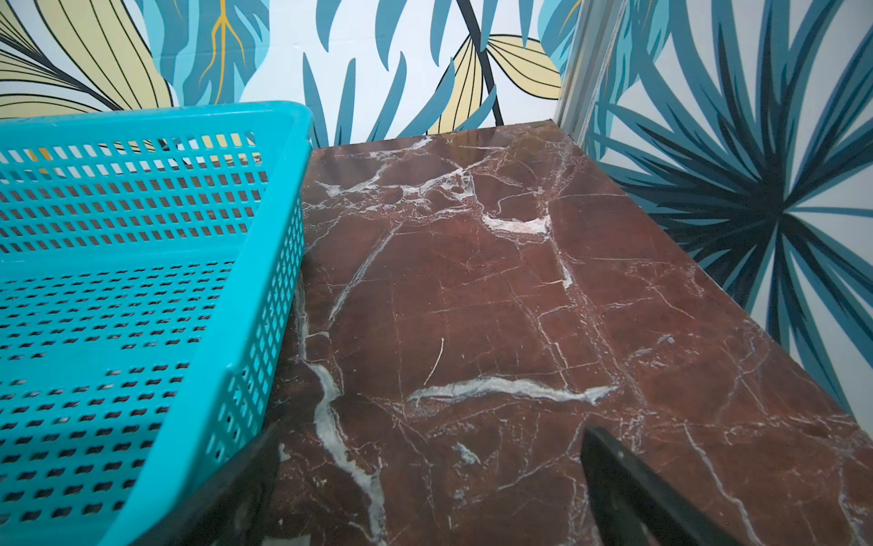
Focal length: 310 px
How far do the fingertips need to slide left or right to match up with the teal basket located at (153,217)? Give it in meters. Count right as positive.
-0.236
What distance along the pointing axis separates the jaws from the teal basket? Give it in meters.
0.186
